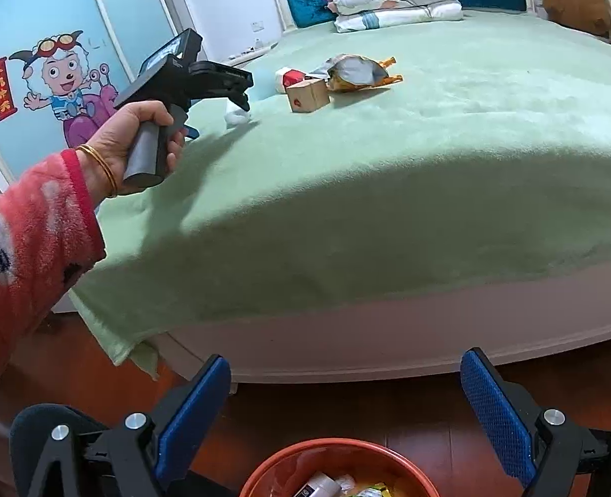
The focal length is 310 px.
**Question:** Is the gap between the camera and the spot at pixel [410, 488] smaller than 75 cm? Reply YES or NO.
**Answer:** YES

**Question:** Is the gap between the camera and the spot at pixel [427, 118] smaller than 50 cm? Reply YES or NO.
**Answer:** YES

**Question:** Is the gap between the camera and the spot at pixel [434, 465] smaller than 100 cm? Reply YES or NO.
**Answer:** YES

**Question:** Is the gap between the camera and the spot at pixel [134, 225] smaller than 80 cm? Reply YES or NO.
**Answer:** YES

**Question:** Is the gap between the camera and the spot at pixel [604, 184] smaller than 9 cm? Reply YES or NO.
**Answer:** NO

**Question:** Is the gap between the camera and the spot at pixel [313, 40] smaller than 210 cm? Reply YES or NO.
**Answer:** YES

